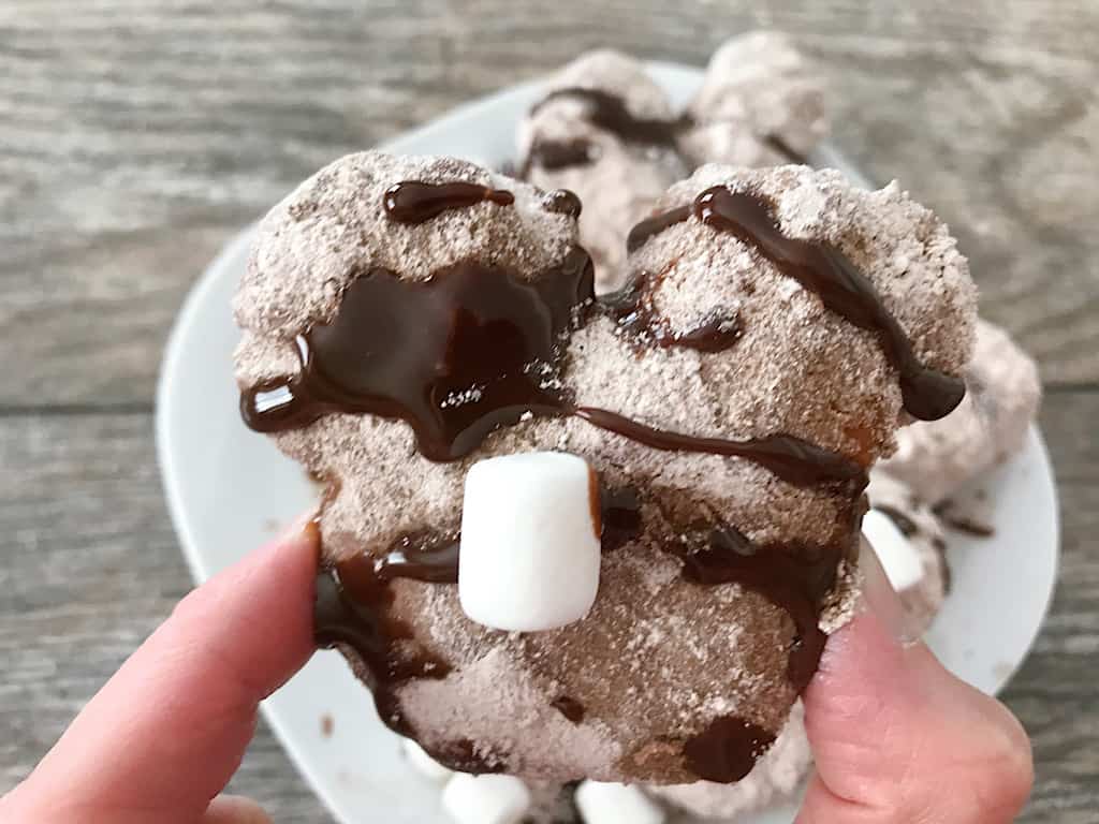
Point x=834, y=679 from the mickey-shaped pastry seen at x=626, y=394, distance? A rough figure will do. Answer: 0.04 m
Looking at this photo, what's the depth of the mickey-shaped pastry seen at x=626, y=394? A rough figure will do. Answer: 0.14 m
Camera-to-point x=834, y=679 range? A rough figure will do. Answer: 0.15 m
